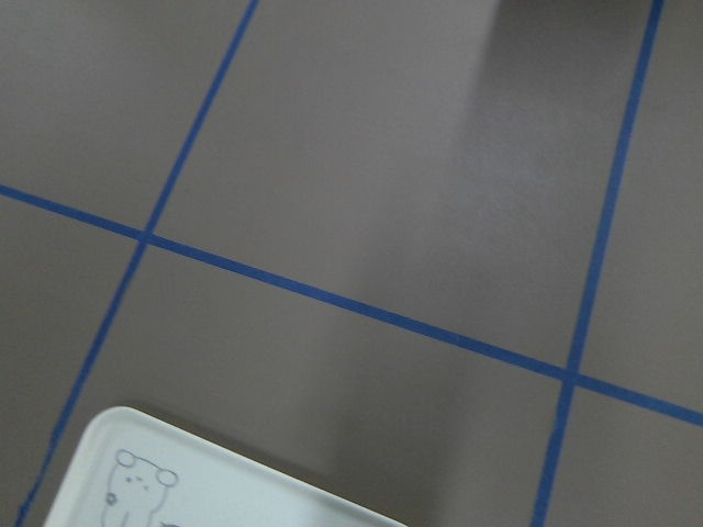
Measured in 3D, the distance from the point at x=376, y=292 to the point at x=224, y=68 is 29.5 cm.
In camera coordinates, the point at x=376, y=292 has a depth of 45.1 cm.
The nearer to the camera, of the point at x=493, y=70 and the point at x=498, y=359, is the point at x=498, y=359.
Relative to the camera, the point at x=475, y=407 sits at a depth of 41.4 cm.
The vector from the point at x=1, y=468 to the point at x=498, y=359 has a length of 44.7 cm.
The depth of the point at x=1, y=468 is 44.9 cm.
